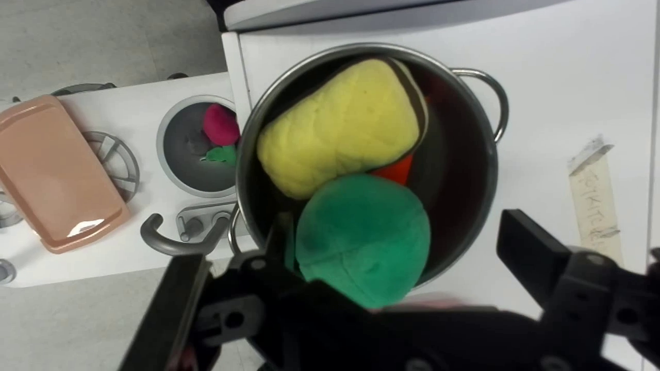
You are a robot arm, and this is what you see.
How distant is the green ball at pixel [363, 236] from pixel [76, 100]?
59.9 centimeters.
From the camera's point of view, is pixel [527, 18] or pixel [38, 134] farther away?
Pixel [38, 134].
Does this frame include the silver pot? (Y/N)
Y.
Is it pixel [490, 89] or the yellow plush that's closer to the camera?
The yellow plush.
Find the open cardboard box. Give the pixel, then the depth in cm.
I can't find the open cardboard box in this picture.
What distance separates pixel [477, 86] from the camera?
22.2 centimeters.
